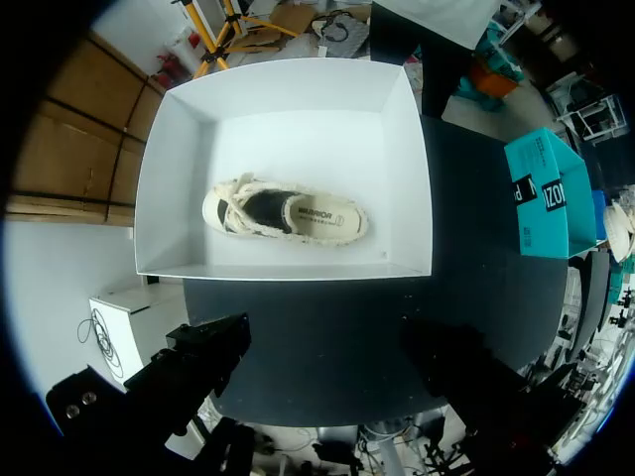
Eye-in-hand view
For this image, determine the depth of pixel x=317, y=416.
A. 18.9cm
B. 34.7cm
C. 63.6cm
B

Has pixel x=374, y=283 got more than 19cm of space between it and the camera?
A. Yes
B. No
A

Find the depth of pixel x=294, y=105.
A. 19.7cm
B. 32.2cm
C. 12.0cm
B

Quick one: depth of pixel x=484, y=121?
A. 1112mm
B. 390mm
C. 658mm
A

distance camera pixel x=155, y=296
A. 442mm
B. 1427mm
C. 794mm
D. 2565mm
C

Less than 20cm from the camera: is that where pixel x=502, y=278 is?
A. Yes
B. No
B

